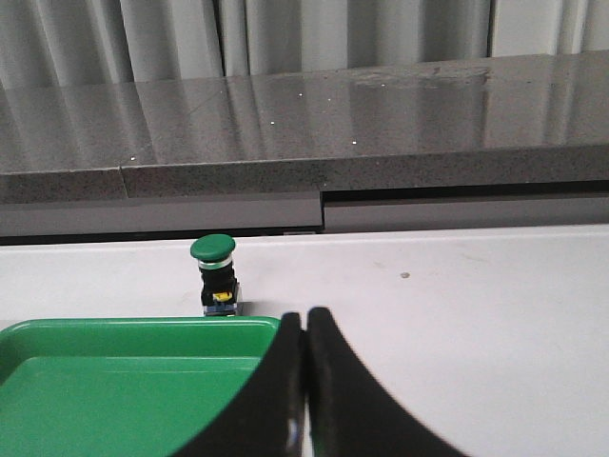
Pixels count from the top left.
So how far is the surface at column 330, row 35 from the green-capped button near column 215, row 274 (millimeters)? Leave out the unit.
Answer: 855
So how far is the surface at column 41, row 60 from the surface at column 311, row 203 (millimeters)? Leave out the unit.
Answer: 988
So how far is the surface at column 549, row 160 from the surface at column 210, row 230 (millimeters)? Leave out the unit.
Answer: 386
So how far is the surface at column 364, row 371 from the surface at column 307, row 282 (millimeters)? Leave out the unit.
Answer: 389
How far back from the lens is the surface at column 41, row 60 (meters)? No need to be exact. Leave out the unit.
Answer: 1.18
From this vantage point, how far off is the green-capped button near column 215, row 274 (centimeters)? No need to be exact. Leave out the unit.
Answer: 39
